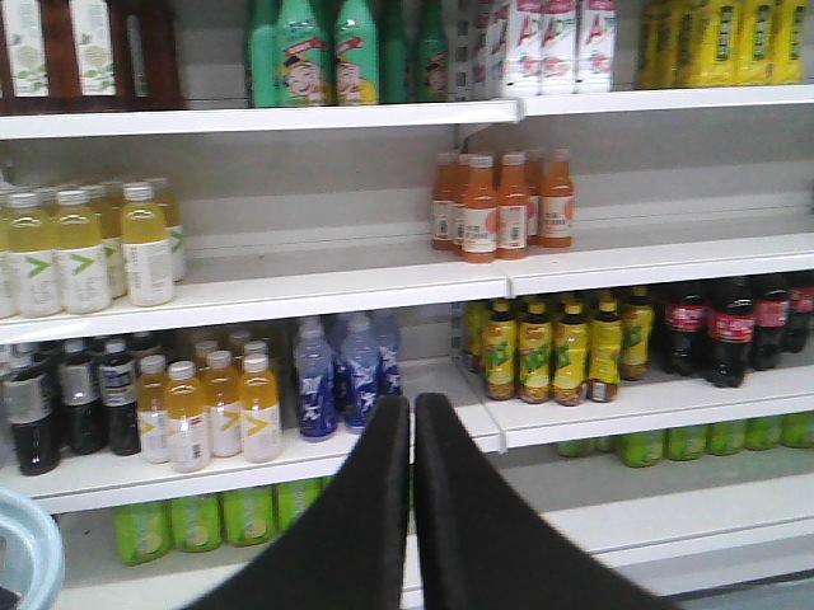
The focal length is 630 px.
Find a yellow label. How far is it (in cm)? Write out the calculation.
Location: (637, 318)
Opposite edges: (636, 364), (638, 307)
Apparent span = √((638 - 636)² + (364 - 307)²) = 57 px
Physical span ≈ 12.4 cm
Distance = focal length · physical span / apparent span = 630 · 12.4 / 57 = 137.1 cm
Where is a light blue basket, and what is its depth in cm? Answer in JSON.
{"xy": [32, 558], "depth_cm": 34.2}
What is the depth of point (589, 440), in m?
1.485
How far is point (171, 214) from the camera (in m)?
1.044
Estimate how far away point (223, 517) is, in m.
1.271
